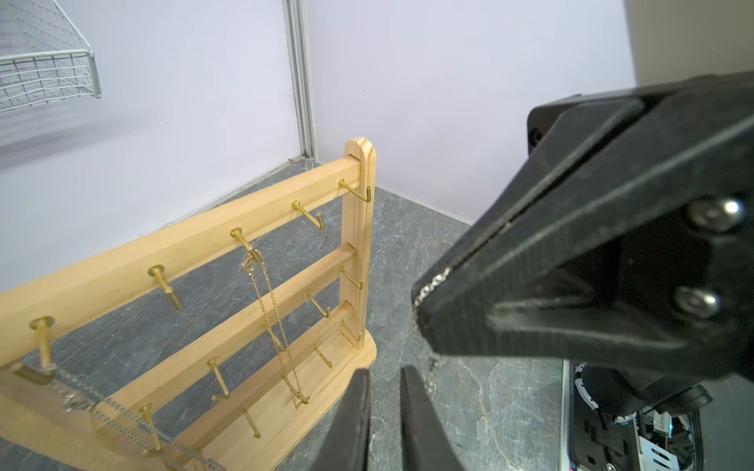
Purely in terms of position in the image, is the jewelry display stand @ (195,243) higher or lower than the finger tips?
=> Higher
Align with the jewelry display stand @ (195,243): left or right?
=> Left
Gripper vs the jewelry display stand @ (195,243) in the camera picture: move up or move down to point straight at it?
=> Up
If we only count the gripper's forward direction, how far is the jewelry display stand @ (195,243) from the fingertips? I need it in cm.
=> ~6.6 cm
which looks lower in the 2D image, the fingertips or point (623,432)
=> Point (623,432)
